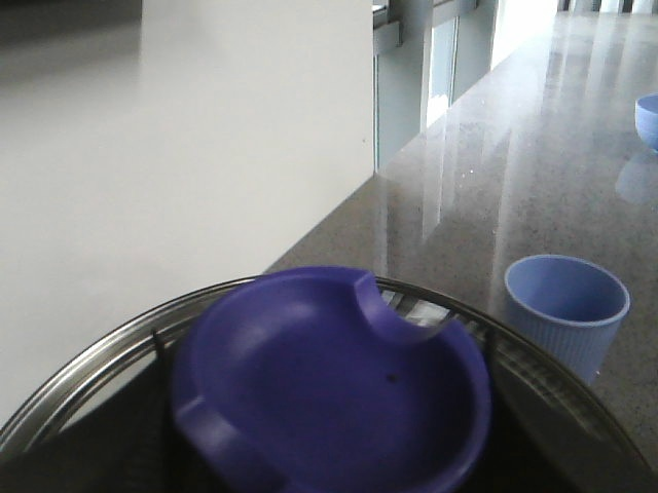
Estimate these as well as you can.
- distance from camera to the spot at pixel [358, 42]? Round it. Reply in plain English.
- I'd estimate 67 cm.
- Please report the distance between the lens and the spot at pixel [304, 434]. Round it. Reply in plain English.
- About 10 cm from the camera.
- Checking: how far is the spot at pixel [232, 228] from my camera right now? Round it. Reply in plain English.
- The depth is 52 cm.
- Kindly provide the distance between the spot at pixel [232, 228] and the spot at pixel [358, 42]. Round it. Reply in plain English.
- Roughly 32 cm in a straight line.
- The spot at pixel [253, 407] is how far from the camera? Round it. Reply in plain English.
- Around 10 cm.
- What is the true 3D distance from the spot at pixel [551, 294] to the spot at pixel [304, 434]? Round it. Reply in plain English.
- About 35 cm, straight-line.
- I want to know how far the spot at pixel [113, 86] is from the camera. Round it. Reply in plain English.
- The camera is 37 cm from the spot at pixel [113, 86].
